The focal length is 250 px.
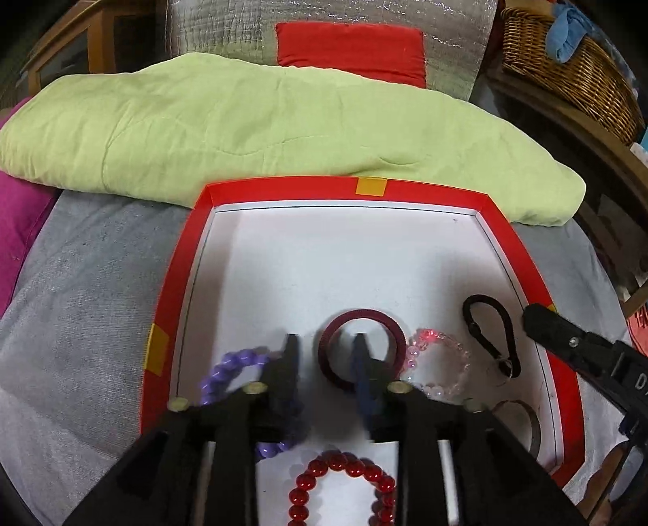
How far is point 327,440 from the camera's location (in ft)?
0.339

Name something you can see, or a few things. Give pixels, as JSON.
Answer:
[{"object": "purple bead bracelet", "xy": [227, 370]}, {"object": "red bead bracelet", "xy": [342, 476]}, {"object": "clear pink bead bracelet", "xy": [440, 366]}, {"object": "dark red bangle", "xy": [399, 344]}, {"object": "red cushion", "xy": [350, 49]}, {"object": "grey bangle", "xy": [534, 425]}]

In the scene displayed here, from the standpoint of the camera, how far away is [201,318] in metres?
0.137

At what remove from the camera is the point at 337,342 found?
5.33 inches

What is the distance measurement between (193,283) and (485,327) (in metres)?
0.204

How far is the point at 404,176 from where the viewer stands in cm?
20.5

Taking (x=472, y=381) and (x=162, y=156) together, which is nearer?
(x=472, y=381)

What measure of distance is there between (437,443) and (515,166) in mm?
323

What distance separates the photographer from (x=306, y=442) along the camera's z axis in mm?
102

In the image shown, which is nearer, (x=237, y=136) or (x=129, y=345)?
(x=129, y=345)

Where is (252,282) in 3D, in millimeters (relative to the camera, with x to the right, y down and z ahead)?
(-45, 3, 155)

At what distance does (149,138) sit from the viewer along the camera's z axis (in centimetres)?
13.8

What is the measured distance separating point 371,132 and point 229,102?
0.425 ft

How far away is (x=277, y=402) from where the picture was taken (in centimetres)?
7.7

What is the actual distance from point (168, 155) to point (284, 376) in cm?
18.1

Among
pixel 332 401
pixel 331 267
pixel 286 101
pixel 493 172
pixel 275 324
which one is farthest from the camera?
pixel 493 172

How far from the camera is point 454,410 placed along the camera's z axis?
0.223ft

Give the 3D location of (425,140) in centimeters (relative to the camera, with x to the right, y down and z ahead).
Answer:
(10.3, -13.9, 20.8)
